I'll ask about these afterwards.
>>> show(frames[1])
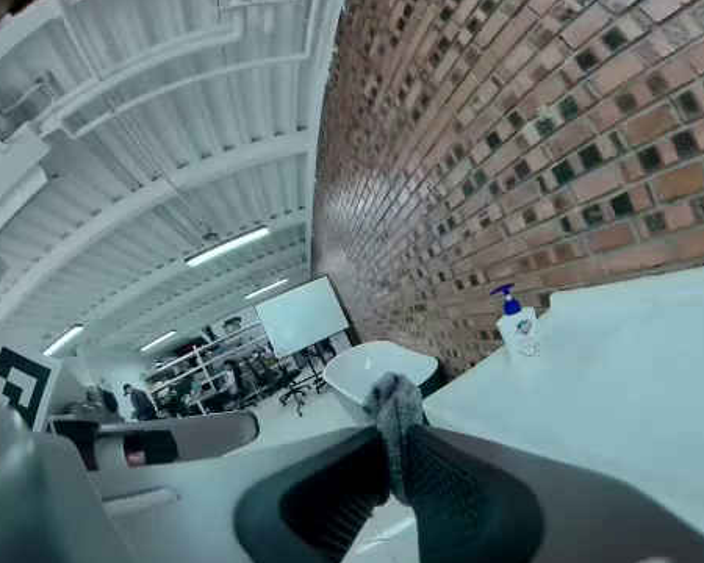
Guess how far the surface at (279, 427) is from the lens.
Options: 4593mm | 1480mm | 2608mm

2608mm

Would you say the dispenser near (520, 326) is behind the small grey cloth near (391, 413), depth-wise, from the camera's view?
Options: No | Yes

Yes

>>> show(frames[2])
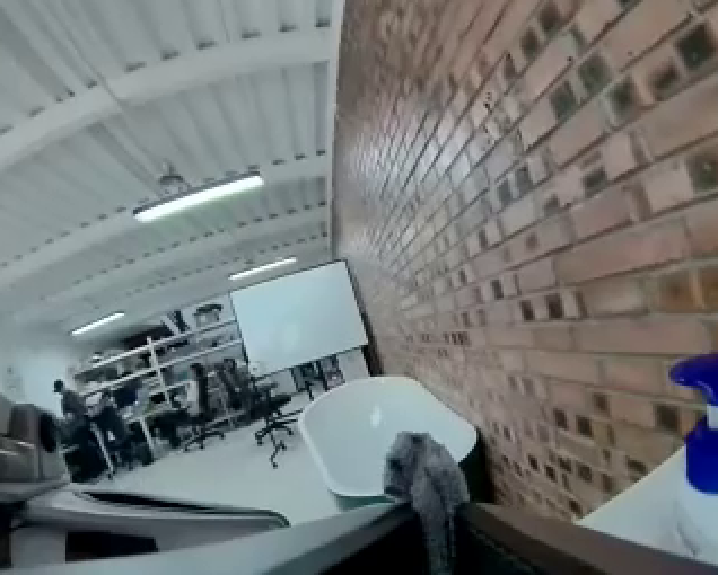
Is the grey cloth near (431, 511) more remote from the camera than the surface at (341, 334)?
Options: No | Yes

No

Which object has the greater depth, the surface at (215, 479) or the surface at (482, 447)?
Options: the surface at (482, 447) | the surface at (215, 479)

the surface at (215, 479)

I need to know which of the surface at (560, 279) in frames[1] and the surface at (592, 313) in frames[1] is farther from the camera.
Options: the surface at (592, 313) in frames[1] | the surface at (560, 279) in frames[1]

the surface at (560, 279) in frames[1]

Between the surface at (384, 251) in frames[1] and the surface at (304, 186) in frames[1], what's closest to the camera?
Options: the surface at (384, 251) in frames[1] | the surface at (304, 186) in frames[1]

the surface at (384, 251) in frames[1]

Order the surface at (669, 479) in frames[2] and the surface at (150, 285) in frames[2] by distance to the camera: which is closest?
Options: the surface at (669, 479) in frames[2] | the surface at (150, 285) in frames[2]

the surface at (669, 479) in frames[2]

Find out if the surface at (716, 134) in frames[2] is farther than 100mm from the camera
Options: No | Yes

Yes

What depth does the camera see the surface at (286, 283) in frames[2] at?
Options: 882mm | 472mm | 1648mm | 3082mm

3082mm

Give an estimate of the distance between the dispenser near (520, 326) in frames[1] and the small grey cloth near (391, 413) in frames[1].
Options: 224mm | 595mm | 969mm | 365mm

365mm

